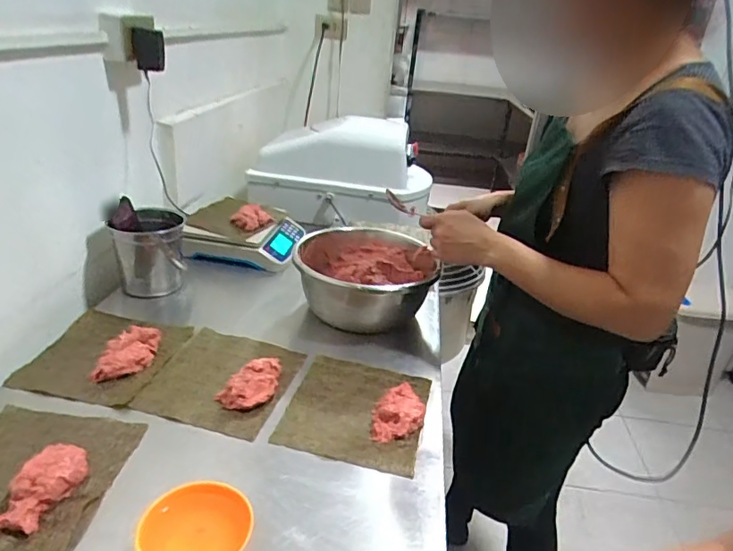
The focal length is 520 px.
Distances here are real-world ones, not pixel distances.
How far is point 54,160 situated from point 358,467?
70.9 centimetres

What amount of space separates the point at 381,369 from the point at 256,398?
20.5 cm

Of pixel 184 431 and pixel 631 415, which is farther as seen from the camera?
pixel 631 415

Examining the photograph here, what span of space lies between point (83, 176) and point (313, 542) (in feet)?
2.466

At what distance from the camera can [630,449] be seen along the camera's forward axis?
189.1 cm

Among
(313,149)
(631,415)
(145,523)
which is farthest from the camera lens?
(631,415)

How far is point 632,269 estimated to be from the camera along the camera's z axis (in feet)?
2.092

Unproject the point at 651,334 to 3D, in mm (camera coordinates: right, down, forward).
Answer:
(371, 76, 673)

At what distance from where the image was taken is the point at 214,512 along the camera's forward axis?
524mm

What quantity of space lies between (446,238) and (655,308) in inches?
11.38

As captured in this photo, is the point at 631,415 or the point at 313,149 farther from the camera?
the point at 631,415

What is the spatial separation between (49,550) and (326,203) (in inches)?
42.11

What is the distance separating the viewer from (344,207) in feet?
4.788

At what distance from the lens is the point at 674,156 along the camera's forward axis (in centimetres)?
59.7

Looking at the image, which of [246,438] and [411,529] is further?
[246,438]

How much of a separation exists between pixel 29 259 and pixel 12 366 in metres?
0.174

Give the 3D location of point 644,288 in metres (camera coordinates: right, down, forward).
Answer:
(0.343, 0.016, 0.639)

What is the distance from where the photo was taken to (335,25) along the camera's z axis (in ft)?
7.350

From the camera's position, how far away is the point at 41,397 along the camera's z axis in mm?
689

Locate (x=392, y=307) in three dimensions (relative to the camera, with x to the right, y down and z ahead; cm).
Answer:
(4.4, 5.3, 86.4)

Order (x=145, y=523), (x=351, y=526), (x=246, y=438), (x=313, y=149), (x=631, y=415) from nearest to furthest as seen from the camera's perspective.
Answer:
1. (x=145, y=523)
2. (x=351, y=526)
3. (x=246, y=438)
4. (x=313, y=149)
5. (x=631, y=415)

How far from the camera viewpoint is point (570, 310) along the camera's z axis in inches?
28.16

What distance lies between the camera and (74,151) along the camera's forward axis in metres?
0.910
